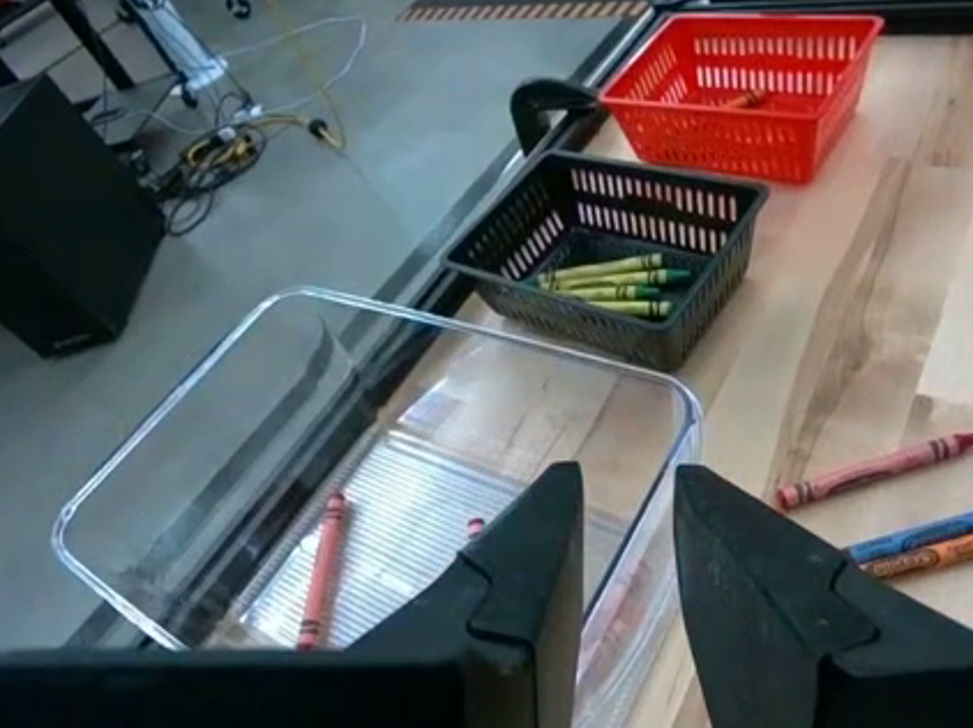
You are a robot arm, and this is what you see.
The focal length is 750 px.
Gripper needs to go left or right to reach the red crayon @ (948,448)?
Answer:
right
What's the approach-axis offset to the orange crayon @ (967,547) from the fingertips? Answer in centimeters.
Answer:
15.2
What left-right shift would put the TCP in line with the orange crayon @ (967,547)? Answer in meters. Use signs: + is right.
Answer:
0.147
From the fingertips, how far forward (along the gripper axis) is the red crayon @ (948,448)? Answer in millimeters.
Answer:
193
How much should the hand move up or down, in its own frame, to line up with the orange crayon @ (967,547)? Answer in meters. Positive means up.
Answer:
-0.110
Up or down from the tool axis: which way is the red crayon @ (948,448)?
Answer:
down
